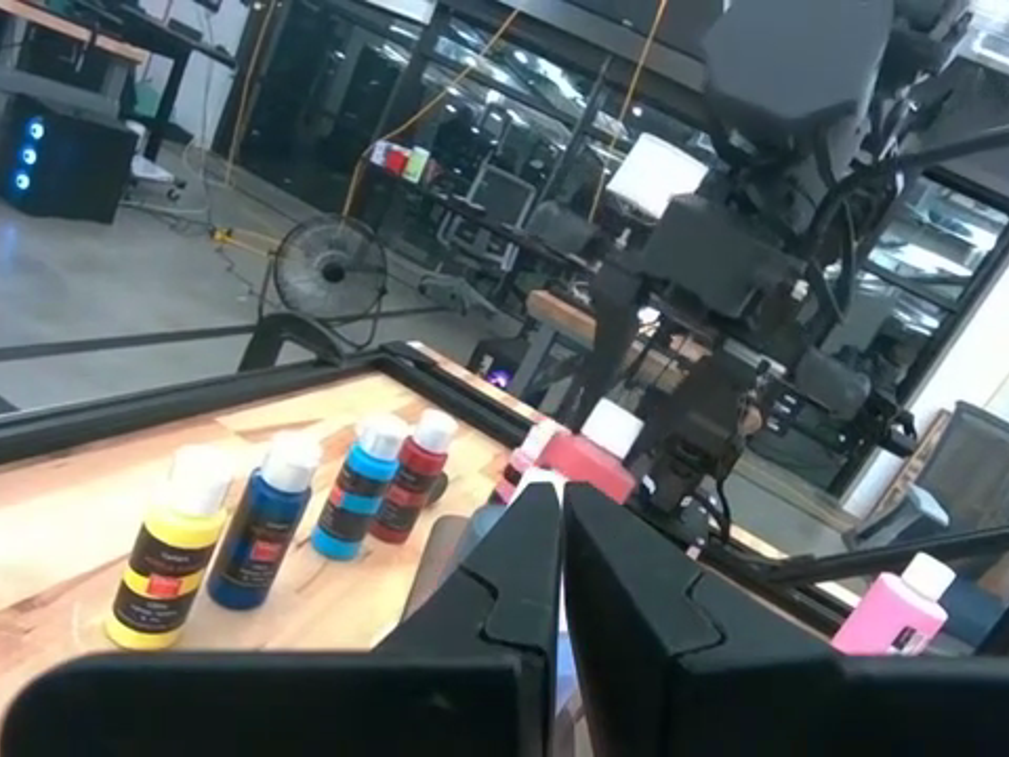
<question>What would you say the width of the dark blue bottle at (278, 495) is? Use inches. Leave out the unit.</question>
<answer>1.2</answer>
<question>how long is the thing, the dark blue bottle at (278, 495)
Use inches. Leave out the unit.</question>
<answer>4.1</answer>
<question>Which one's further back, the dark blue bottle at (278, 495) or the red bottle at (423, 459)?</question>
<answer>red bottle</answer>
